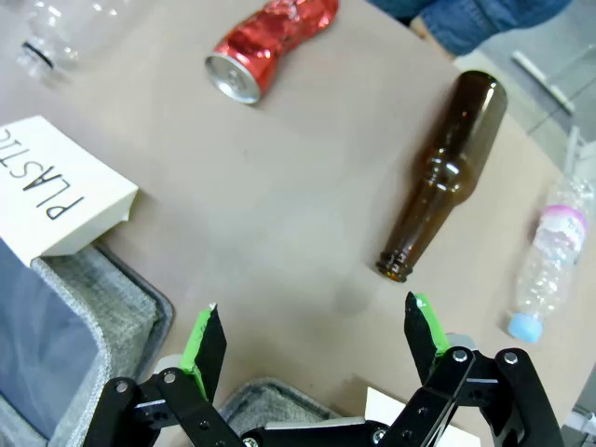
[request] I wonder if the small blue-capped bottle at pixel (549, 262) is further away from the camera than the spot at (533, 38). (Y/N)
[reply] N.
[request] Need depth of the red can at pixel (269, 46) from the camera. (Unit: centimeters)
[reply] 22.3 cm.
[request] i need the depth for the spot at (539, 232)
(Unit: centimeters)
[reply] 26.0 cm.
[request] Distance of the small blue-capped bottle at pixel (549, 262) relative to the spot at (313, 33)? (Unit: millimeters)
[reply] 288 mm.
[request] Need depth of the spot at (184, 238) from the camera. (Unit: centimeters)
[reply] 24.7 cm.
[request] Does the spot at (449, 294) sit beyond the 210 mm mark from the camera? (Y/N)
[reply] Y.
